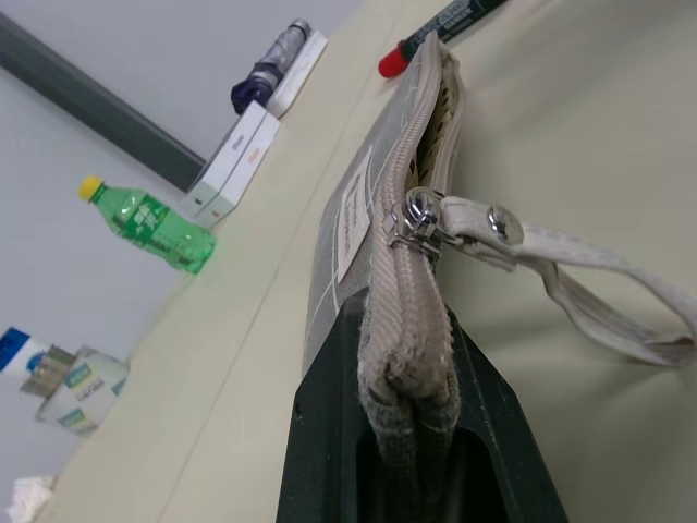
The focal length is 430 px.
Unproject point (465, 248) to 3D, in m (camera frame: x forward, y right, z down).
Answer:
(0.073, 0.020, -0.003)

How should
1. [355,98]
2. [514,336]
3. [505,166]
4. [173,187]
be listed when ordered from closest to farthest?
1. [514,336]
2. [505,166]
3. [355,98]
4. [173,187]

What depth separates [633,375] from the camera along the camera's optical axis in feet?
0.293

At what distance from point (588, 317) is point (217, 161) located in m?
0.502

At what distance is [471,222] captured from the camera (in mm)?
68

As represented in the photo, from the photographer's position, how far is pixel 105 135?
32.01 inches

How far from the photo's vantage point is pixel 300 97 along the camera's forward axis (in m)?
0.610

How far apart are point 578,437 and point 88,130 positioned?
952mm

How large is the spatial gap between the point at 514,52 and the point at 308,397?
0.209 meters

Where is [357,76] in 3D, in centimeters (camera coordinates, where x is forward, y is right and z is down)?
(42.6, 0.8, -18.9)

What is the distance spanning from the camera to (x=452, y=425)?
0.059m

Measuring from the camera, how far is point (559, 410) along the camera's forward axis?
9.6 cm

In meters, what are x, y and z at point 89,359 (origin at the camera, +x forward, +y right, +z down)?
(0.465, -0.285, 0.102)

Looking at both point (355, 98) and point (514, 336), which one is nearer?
point (514, 336)

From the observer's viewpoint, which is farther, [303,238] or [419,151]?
[303,238]

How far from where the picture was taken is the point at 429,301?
0.207ft

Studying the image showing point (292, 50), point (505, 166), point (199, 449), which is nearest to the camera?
point (505, 166)

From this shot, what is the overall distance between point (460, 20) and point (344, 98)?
0.522ft

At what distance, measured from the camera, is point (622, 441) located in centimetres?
8.4

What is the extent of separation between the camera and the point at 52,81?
0.755 metres

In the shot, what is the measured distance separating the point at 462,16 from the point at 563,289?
0.251m

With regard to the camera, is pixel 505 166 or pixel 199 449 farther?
pixel 199 449

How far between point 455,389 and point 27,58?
0.970m
